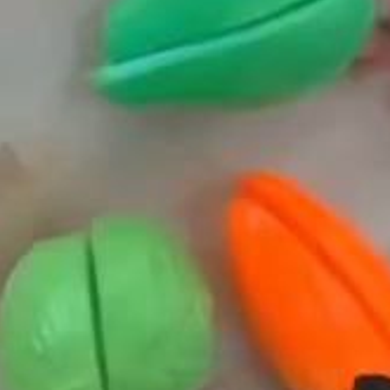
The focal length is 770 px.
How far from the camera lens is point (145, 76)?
0.17 m

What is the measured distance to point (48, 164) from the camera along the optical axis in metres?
0.18

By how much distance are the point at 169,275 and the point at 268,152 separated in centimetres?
5.5

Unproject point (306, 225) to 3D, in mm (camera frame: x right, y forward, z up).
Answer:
(25, 183, -8)

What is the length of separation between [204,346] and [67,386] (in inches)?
1.32

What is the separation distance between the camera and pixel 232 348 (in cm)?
21.2

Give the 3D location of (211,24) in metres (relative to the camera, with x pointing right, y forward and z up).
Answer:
(0.003, 0.159, 0.034)

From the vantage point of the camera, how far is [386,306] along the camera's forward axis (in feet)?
0.61

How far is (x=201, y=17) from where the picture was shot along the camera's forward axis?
0.523 feet

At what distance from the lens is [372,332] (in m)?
0.18

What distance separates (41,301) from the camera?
0.520 feet

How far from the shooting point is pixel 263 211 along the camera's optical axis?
185 mm

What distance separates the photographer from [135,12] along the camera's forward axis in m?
0.17

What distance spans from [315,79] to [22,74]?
0.216 ft

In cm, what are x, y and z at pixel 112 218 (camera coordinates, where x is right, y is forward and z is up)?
(-1.9, 17.4, -0.5)
